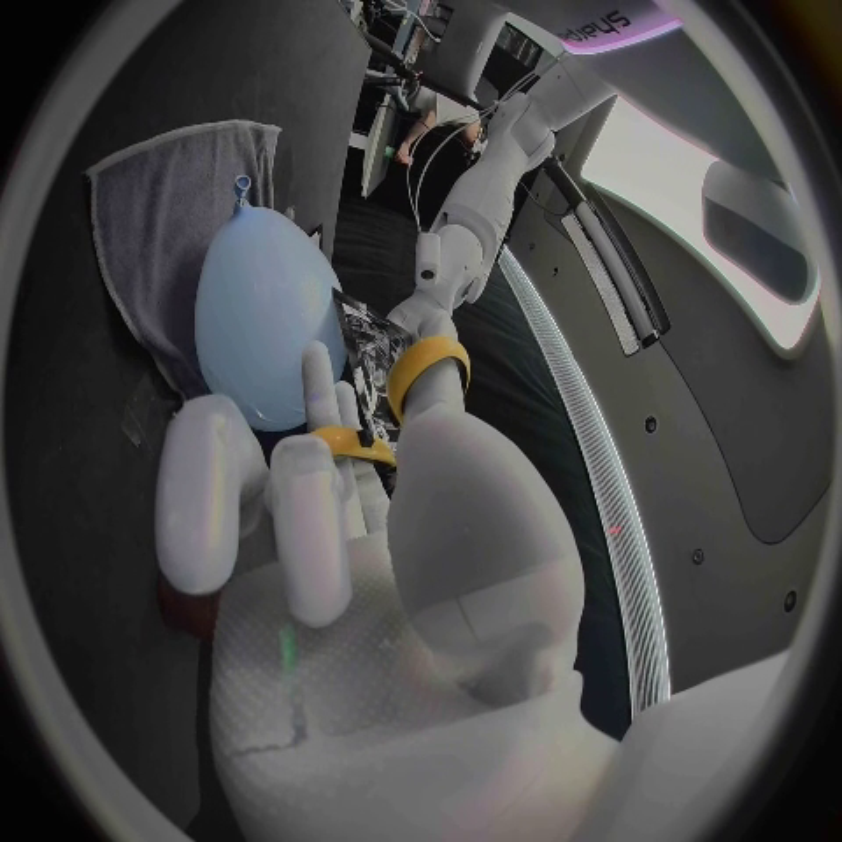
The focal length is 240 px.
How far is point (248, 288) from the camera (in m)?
0.15
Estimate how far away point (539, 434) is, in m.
1.31
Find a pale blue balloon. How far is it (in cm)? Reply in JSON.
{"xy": [264, 288], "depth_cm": 15.4}
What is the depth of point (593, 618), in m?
0.91
